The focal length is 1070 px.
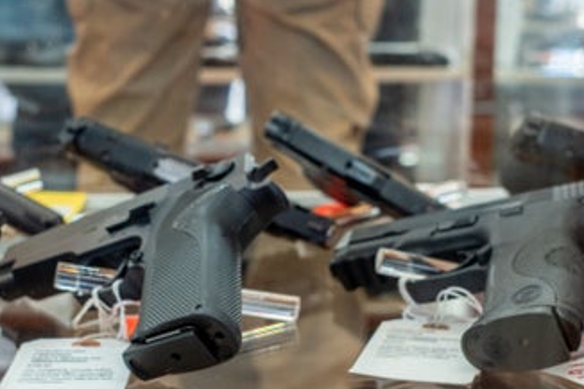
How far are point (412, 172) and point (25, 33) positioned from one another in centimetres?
73

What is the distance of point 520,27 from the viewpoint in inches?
79.8

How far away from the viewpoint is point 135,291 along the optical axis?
734mm

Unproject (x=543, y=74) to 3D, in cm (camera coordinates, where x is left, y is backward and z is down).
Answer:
(-45, -195, -22)

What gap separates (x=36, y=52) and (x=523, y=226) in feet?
4.34

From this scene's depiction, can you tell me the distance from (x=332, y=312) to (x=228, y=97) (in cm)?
109

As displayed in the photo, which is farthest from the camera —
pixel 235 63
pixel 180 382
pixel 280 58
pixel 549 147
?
pixel 235 63

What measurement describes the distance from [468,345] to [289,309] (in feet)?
0.56

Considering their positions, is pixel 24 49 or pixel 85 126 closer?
pixel 85 126

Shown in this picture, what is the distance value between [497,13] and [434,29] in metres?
0.13

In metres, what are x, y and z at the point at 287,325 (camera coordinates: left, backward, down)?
(0.00, -0.76, 0.09)

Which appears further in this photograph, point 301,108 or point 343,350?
point 301,108

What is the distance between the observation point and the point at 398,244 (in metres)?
0.78

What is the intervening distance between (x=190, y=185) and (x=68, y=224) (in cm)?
11

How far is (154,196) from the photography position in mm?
790

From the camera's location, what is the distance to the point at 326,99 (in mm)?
1338

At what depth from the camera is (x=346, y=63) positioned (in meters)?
1.34

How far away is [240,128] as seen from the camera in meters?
1.86

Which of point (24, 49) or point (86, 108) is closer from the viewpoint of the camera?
point (86, 108)

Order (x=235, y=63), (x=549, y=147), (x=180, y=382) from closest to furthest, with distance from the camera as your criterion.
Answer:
(x=180, y=382) < (x=549, y=147) < (x=235, y=63)

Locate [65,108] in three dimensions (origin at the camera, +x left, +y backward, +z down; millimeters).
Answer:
(374, -1764, -142)

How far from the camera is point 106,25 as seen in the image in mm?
1320

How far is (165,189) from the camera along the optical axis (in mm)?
791
